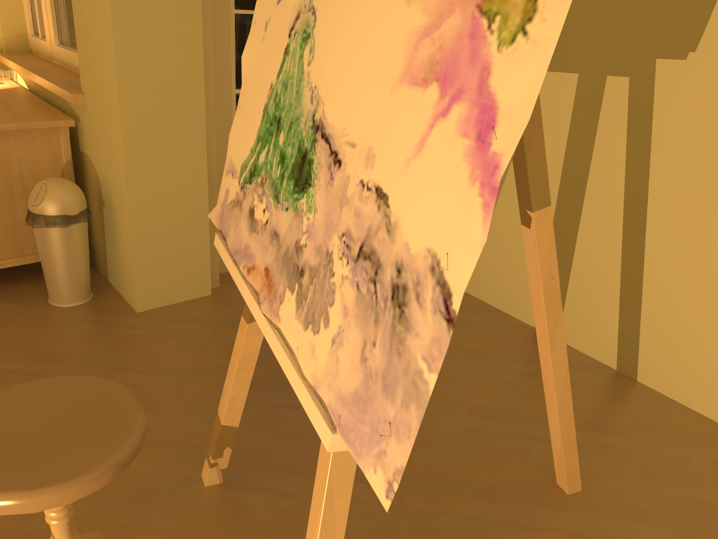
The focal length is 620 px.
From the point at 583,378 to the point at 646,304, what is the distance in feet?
1.20

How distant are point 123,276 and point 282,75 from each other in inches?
68.2

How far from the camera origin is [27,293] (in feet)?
8.97

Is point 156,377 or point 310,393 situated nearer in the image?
point 310,393

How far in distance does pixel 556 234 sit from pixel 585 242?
0.13 meters

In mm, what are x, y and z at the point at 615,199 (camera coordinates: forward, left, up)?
(2325, -961, 261)

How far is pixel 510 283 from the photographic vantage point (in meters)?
2.81

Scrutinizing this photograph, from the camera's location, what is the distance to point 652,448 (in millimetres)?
2037

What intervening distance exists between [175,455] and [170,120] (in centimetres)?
129

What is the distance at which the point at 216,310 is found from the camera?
2701 mm

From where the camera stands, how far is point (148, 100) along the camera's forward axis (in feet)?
7.71

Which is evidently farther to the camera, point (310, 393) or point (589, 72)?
point (589, 72)

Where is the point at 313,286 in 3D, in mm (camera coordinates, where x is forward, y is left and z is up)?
(1001, 74, -28)

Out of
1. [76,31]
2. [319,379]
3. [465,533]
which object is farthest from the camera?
[76,31]

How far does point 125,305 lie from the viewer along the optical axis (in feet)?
8.82

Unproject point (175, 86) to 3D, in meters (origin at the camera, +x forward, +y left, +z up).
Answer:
(2.39, 0.71, 0.70)

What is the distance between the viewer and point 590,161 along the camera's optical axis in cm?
238

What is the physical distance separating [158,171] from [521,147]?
1.66 metres

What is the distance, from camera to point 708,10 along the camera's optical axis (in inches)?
76.9

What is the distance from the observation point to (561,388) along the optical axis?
5.28 feet

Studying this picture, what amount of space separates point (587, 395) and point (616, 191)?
76cm

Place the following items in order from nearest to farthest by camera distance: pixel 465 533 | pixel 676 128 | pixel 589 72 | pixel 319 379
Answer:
pixel 319 379, pixel 465 533, pixel 676 128, pixel 589 72

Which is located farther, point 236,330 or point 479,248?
point 236,330
